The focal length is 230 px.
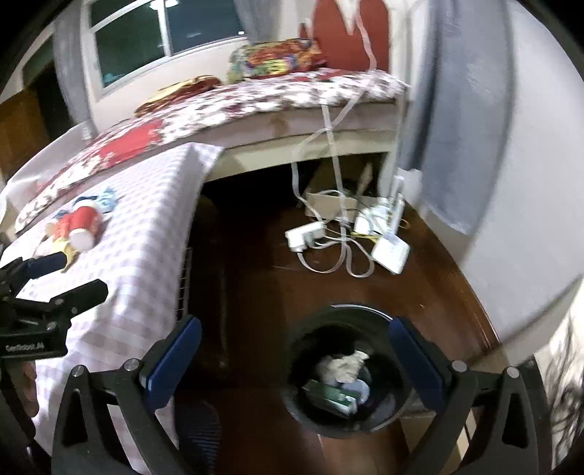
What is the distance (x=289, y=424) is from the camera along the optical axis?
436mm

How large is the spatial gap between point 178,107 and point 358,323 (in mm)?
935

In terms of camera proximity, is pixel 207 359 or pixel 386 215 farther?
pixel 386 215

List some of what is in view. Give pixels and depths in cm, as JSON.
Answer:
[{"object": "bin", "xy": [379, 425], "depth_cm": 24.5}]

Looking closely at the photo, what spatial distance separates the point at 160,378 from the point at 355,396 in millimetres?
500

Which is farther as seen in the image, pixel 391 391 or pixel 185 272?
pixel 185 272

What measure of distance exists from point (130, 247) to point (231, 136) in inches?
18.48

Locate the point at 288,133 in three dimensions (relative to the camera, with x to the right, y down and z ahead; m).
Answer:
(-0.017, -0.364, 0.623)

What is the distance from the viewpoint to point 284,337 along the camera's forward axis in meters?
0.60

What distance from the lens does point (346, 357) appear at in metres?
0.48

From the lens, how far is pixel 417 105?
1.293 feet

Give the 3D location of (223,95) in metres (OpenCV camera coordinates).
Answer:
(-0.254, -0.559, 0.635)

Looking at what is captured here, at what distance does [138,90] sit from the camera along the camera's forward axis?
4.282ft

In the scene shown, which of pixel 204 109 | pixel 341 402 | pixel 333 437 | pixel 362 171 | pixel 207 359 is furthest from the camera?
pixel 362 171

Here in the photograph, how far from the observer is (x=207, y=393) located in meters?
0.49

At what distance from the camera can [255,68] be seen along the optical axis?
99.5 centimetres

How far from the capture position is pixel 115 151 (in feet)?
1.66

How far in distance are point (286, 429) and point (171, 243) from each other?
0.50m
